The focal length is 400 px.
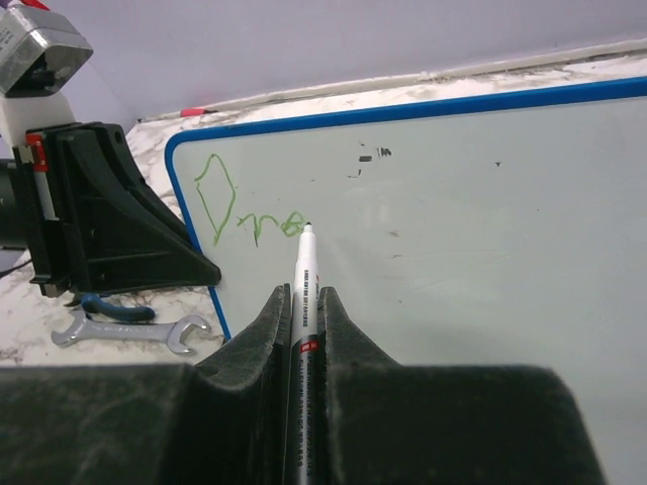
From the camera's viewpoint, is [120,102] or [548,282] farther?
[120,102]

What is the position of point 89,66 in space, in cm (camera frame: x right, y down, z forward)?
(-46.3, -35.0, 76.3)

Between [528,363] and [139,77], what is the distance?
0.82 metres

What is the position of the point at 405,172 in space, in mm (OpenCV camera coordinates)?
(36, -34, 182)

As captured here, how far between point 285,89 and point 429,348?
57.8 centimetres

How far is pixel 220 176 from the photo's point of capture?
0.23m

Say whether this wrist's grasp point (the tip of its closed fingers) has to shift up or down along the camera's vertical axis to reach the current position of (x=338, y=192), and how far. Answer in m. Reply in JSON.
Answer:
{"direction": "up", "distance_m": 0.046}

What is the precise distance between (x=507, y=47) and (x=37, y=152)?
1.790ft

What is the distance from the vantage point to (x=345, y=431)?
31 millimetres

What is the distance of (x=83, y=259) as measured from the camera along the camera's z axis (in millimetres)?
240

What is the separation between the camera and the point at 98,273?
252 millimetres

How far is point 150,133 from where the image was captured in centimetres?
75.0

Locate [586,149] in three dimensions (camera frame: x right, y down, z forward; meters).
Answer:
(0.099, -0.037, 0.148)

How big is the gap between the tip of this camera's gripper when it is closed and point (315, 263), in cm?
2.0

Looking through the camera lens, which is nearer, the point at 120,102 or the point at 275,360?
the point at 275,360

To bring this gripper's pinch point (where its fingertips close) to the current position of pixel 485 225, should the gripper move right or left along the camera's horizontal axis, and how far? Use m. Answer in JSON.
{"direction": "right", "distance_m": 0.077}

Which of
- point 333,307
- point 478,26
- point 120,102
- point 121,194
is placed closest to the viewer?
point 333,307

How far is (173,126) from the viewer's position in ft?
2.41

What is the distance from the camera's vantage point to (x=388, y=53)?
577 mm

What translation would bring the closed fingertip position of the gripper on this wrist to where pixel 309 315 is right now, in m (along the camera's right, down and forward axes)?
(0.000, 0.003, -0.022)

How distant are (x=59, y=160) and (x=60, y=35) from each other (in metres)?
0.06

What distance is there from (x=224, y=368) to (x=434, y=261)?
0.14m

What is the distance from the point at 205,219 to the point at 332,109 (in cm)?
39.2

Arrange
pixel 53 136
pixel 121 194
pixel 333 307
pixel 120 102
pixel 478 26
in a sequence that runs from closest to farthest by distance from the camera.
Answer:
pixel 333 307, pixel 53 136, pixel 121 194, pixel 478 26, pixel 120 102

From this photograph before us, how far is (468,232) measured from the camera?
0.18 m

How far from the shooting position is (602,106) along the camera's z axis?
0.14 metres

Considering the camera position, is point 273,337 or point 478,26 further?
point 478,26
